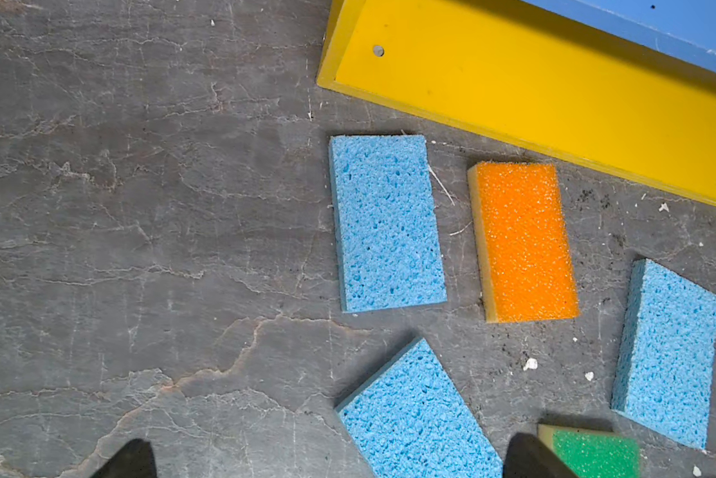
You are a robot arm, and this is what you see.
> Slicing the image top to bottom at a point between the light blue sponge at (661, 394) and the scourer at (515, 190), would the scourer be in the right or left half?
left
> Gripper's leading side when heading for the scourer, camera view: right or left?
right
> When packing items in order from the camera's right side to its left side, would the gripper be packed before the light blue sponge?
no
> Tearing strips off a print of this image starting at its top, which of the light blue sponge or the scourer is torn away first?
the scourer
